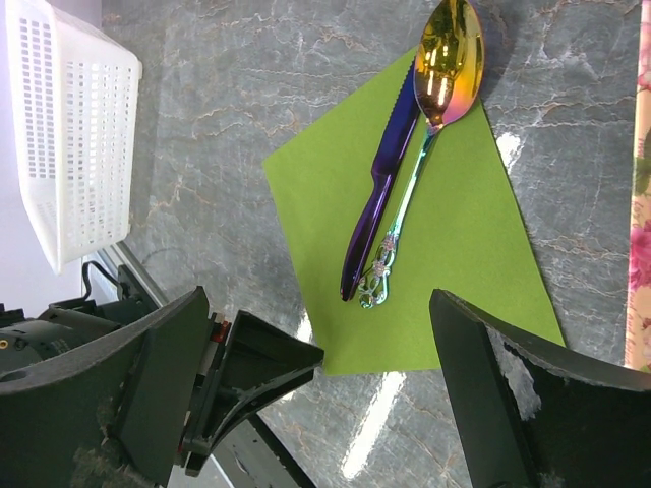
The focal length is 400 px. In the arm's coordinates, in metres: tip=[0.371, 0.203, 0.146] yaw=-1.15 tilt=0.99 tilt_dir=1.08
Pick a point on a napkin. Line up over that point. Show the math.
Napkin: at (464, 246)
Where the gripper would land: (466, 254)
Error right in the image ≈ -0.002 m
Error up in the image ≈ 0.005 m
Image right, in the arm's axes = (cos(yaw), sin(yaw)) = (cos(-1.15), sin(-1.15)) = (0.408, -0.913)
Image up, in the arm's axes = (-sin(yaw), cos(yaw)) = (0.913, 0.408)
Move = error right * image right + error up * image up = -0.002 * (0.408, -0.913) + 0.005 * (0.913, 0.408) = (0.004, 0.004) m
Target = tip + move = (0.371, 0.203) + (0.004, 0.004) = (0.375, 0.207) m
Length of the move = sqrt(0.004^2 + 0.004^2) = 0.006 m
Lined up to begin with (within 0.02 m)? 0.006 < 0.02, so yes
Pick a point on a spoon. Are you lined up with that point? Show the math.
Spoon: at (449, 70)
Where the gripper would land: (466, 254)
Error right in the image ≈ -0.001 m
Error up in the image ≈ 0.102 m
Image right, in the arm's axes = (cos(yaw), sin(yaw)) = (cos(-1.15), sin(-1.15)) = (0.408, -0.913)
Image up, in the arm's axes = (-sin(yaw), cos(yaw)) = (0.913, 0.408)
Move = error right * image right + error up * image up = -0.001 * (0.408, -0.913) + 0.102 * (0.913, 0.408) = (0.093, 0.043) m
Target = tip + move = (0.371, 0.203) + (0.093, 0.043) = (0.464, 0.246) m
Length of the move = sqrt(0.093^2 + 0.043^2) = 0.102 m
Lined up (within 0.02 m)? 0.102 >= 0.02, so no
